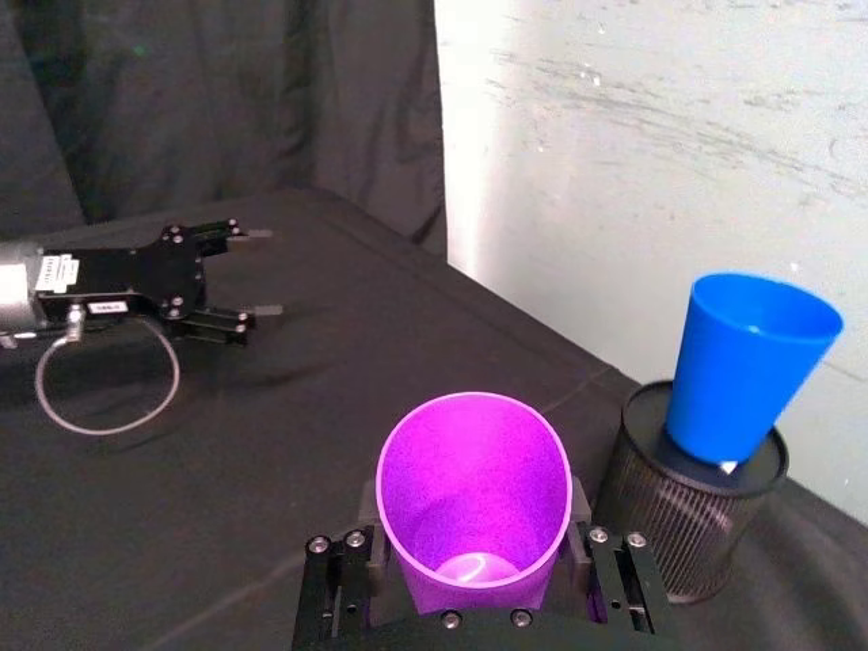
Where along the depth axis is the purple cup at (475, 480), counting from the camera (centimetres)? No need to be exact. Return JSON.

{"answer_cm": 18}

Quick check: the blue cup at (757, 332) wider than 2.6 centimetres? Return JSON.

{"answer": true}

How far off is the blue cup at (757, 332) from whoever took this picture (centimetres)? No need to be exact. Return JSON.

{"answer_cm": 22}

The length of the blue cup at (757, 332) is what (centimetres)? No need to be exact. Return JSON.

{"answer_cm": 10}

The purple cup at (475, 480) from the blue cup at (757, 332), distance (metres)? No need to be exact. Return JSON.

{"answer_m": 0.14}

